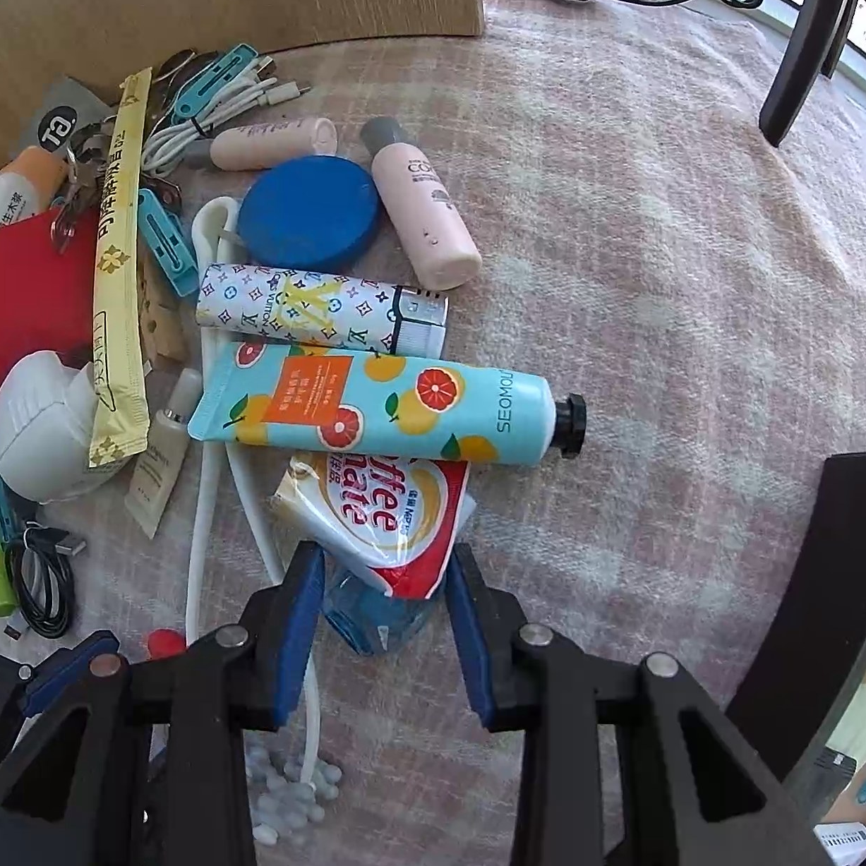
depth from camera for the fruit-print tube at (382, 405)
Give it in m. 0.116 meters
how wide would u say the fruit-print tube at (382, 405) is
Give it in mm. 28 millimeters
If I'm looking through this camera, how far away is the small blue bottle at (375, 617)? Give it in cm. 11.6 centimeters
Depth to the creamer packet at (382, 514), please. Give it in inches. 4.6 inches
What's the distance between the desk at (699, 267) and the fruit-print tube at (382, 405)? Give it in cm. 11.9 centimeters
